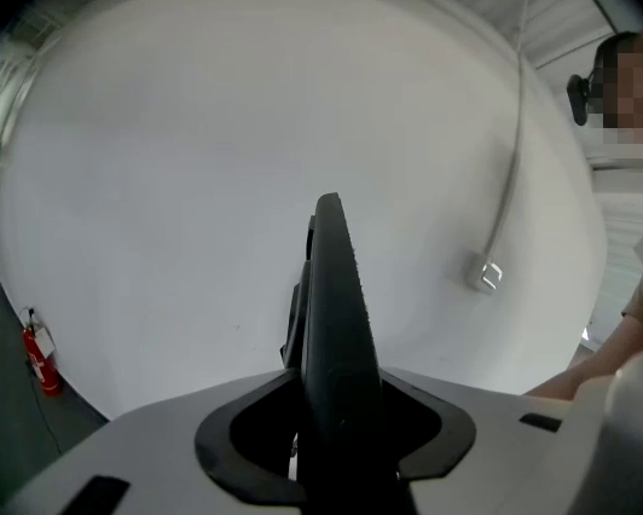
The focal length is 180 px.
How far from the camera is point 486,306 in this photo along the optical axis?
1.361 feet

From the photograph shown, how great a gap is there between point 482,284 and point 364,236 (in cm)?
33.1

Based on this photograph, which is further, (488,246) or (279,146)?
(488,246)

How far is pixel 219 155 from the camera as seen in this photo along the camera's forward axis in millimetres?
336

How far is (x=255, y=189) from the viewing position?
34.9 cm

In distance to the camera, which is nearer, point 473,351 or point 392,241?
point 392,241

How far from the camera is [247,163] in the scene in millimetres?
342

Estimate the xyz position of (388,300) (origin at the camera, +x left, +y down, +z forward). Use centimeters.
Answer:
(-15.3, 9.7, 39.0)

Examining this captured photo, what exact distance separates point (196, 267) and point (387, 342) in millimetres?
476

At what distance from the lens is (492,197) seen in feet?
1.245

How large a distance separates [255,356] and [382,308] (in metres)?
0.321

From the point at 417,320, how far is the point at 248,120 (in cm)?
60.1

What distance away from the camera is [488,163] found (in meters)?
0.369

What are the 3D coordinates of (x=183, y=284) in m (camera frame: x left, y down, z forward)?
(0.313, 0.054, 0.357)

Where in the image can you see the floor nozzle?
[332, 318]

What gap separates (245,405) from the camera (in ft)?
0.189

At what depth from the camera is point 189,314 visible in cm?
36.4

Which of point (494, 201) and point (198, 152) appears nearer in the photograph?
point (198, 152)
